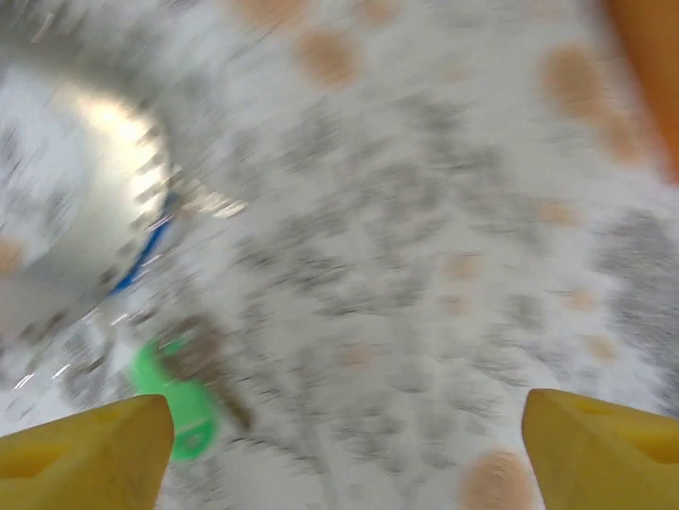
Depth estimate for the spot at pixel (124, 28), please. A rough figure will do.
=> It's roughly 18 cm from the lens.
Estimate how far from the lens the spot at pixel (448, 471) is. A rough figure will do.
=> It's 19 cm away.
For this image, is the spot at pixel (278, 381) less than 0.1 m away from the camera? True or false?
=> False.
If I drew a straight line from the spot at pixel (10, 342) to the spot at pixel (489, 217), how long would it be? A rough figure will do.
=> That's roughly 21 cm.
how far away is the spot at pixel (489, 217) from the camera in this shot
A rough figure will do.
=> Maybe 21 cm.
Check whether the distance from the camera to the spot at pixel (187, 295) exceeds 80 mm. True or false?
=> True.
